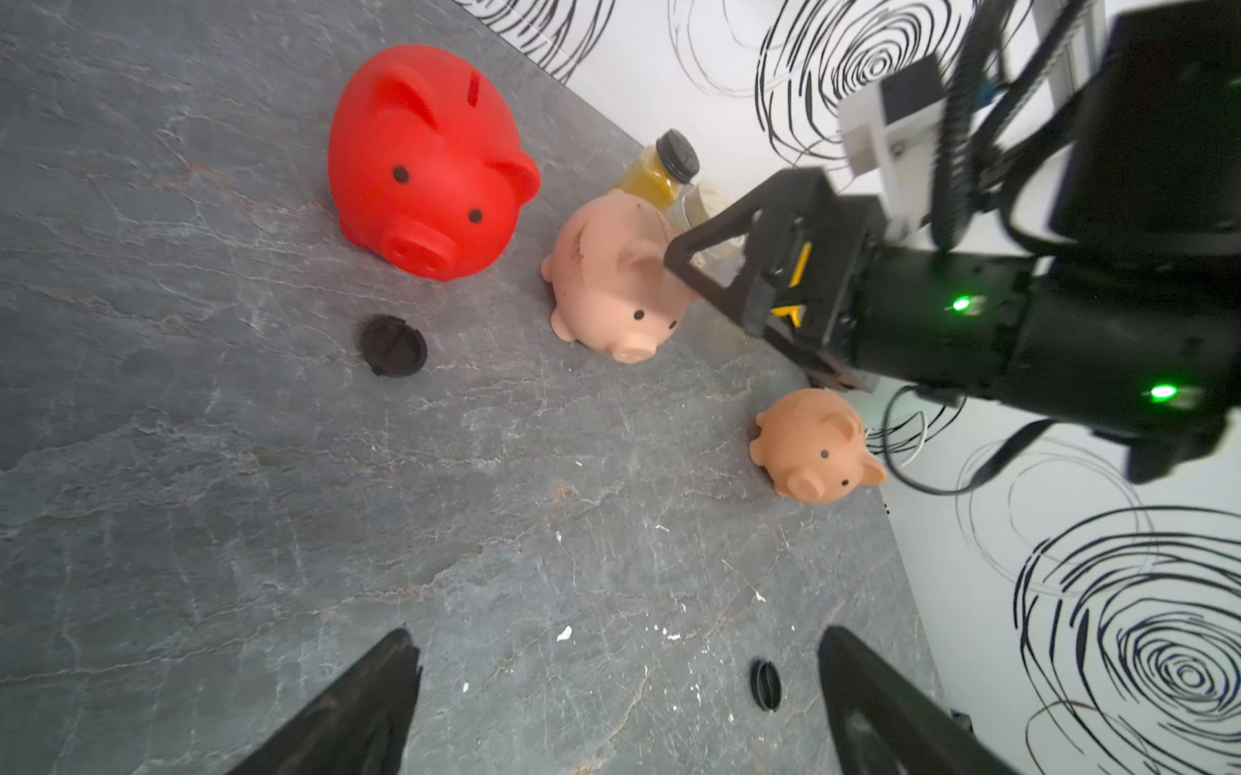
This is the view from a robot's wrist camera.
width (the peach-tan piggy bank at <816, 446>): 103 mm.
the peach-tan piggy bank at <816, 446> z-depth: 421 mm.
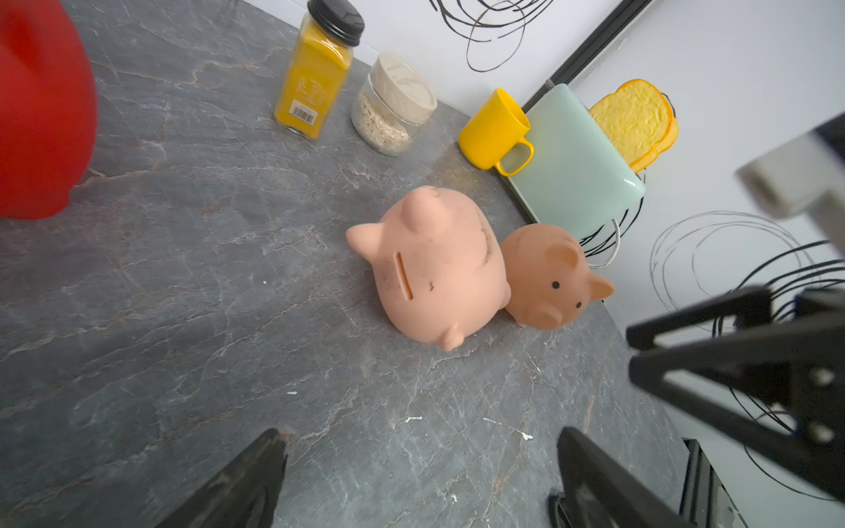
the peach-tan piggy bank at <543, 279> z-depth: 295 mm.
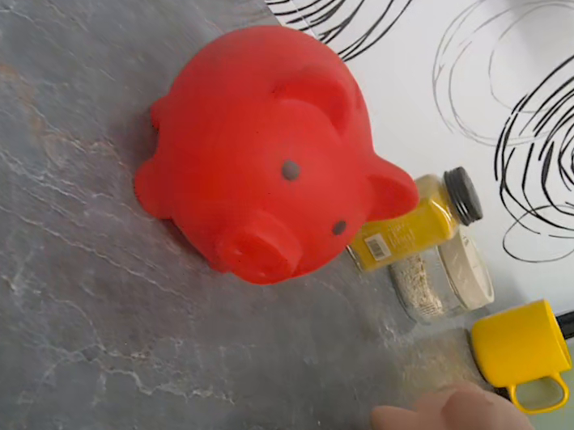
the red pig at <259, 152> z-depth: 212 mm.
